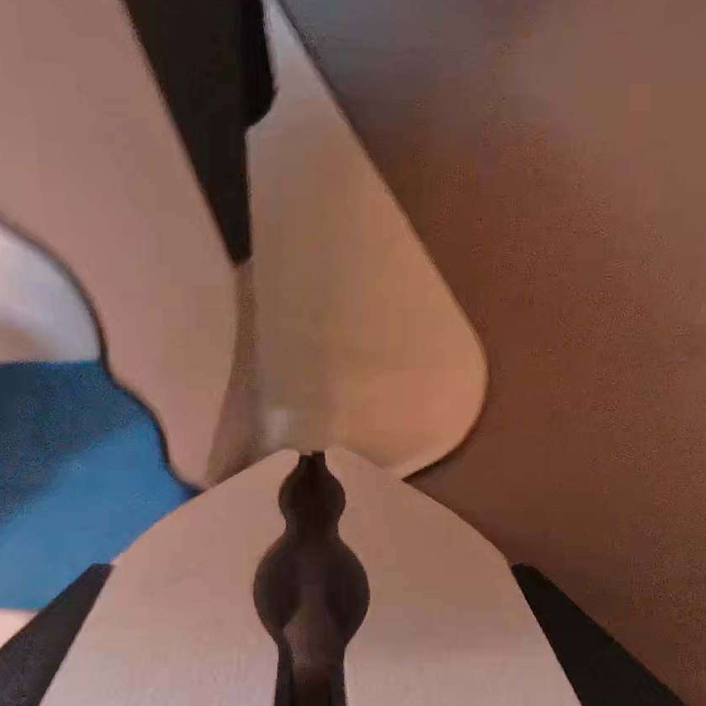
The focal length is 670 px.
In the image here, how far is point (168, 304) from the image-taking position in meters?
0.101

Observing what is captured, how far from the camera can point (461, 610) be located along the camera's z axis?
8.4 centimetres

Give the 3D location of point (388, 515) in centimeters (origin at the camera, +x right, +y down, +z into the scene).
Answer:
(0.6, 2.7, 10.4)

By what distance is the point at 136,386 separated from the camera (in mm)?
106

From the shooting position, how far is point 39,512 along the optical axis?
0.122 m

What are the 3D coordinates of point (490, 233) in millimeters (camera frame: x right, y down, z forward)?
(31, -24, 168)

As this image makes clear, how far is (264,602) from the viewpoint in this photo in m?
0.088

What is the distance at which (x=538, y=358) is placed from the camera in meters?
0.156

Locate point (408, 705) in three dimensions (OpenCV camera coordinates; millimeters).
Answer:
(6, 40, 69)

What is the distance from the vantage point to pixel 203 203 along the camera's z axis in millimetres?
95

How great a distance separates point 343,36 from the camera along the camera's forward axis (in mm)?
190

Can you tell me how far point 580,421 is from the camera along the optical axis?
0.491 ft
